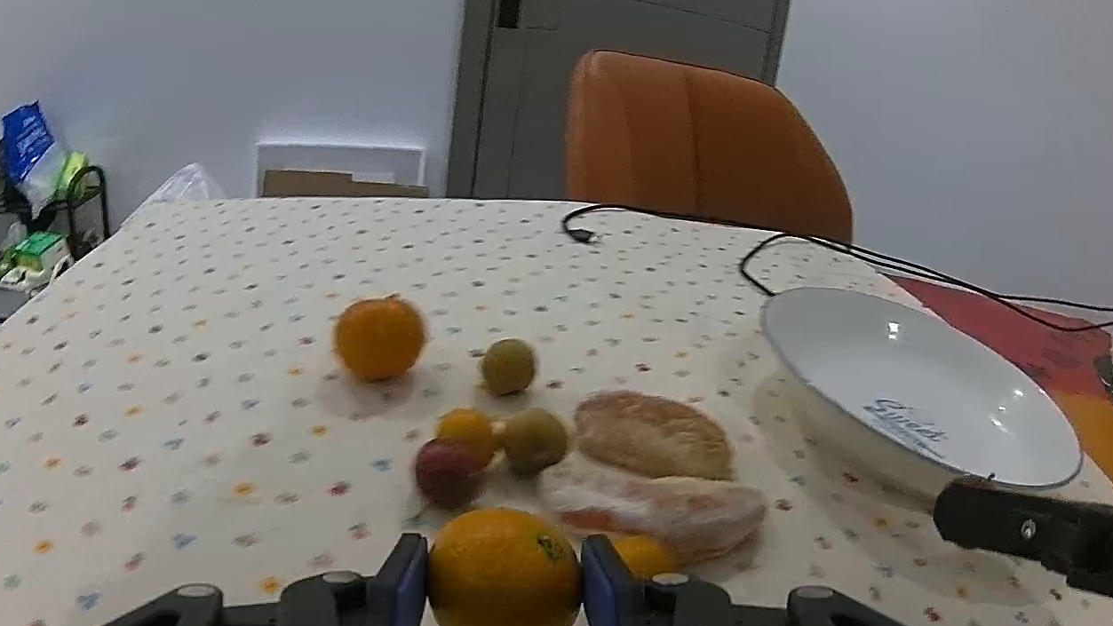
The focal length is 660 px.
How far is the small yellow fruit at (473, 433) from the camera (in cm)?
26.0
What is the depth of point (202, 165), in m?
1.619
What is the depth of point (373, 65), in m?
1.554
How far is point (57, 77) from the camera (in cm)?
139.7
